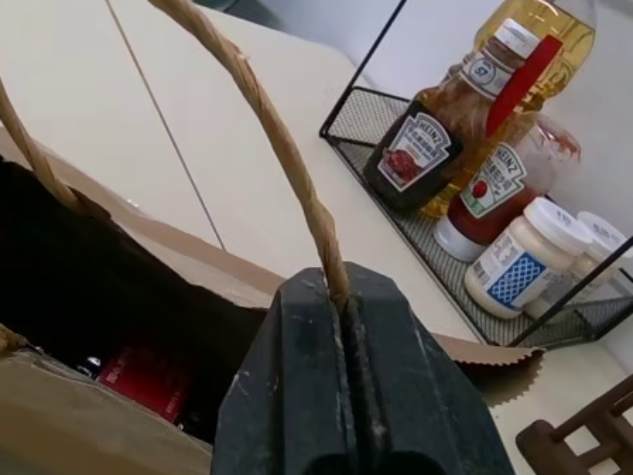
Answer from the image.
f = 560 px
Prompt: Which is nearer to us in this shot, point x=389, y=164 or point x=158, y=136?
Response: point x=158, y=136

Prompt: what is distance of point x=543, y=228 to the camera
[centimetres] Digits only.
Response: 44.8

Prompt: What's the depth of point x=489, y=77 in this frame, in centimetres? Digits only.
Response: 47.2

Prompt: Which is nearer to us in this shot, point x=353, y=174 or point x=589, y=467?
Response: point x=589, y=467

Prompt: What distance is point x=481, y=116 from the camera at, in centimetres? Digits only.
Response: 48.8

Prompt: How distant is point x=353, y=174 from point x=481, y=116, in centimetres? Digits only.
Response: 13.4

